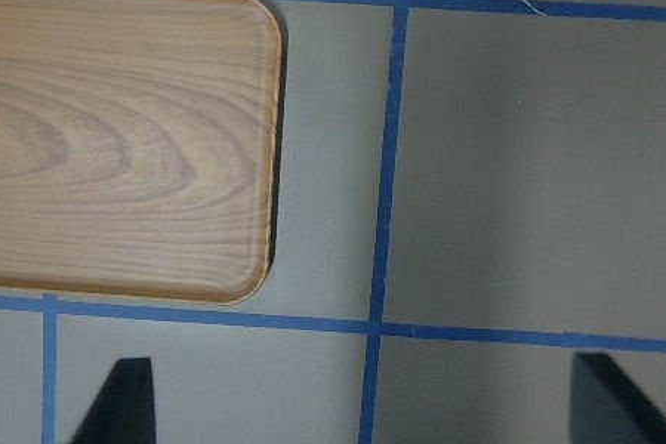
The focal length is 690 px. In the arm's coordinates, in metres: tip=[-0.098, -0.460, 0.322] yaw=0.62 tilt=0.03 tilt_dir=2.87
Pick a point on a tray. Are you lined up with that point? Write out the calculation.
Tray: pixel (52, 135)
Spot straight below the gripper: (333, 163)
Error right in the picture ≈ -0.203 m
Error up in the picture ≈ 0.024 m
Picture right, in the arm's axes = (cos(yaw), sin(yaw)) = (cos(0.62), sin(0.62)) = (0.814, 0.581)
Picture up, in the arm's axes = (-sin(yaw), cos(yaw)) = (-0.581, 0.814)
Move = error right · picture right + error up · picture up = -0.203 · (0.814, 0.581) + 0.024 · (-0.581, 0.814) = (-0.179, -0.098) m
New position = tip + move = (-0.098, -0.460) + (-0.179, -0.098) = (-0.277, -0.558) m
Length of the move = √((-0.179)² + (-0.098)²) = 0.204 m
Lined up (within 0.02 m)? 0.204 ≥ 0.02, so no
